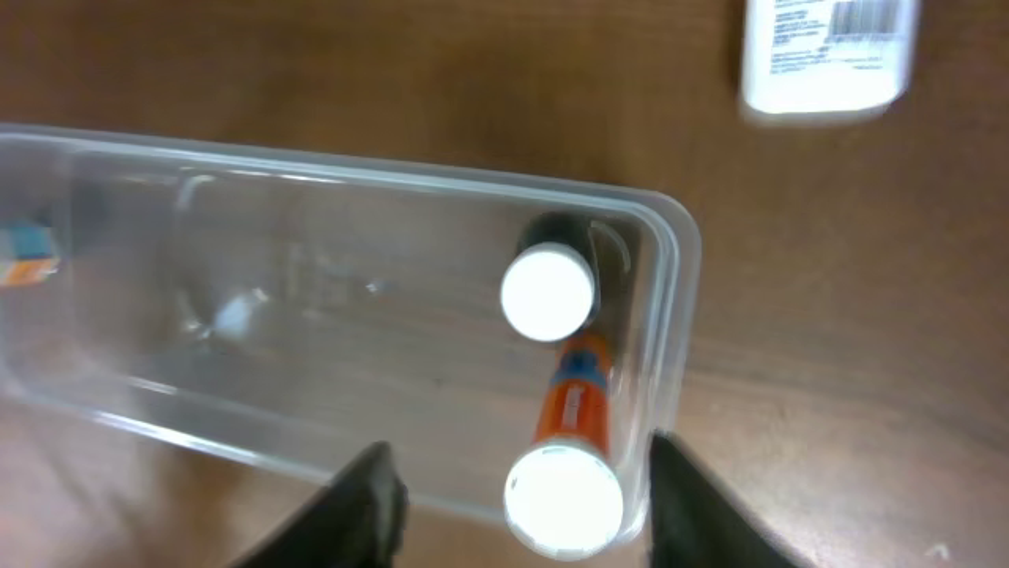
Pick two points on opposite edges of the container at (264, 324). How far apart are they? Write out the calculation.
True size ≈ 21.4 cm
Opposite edges: (308, 479), (355, 157)
Size in the image = √((355 - 308)² + (479 - 157)²) = 325 px
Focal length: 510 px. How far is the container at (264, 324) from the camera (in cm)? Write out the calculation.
Depth = focal length · true size / size in the image = 510 · 21.4 / 325 = 33.6 cm
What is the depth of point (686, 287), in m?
0.27
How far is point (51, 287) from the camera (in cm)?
36.8
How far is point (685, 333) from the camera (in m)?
0.27
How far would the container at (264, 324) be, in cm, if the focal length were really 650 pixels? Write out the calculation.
Depth = focal length · true size / size in the image = 650 · 21.4 / 325 = 42.8 cm
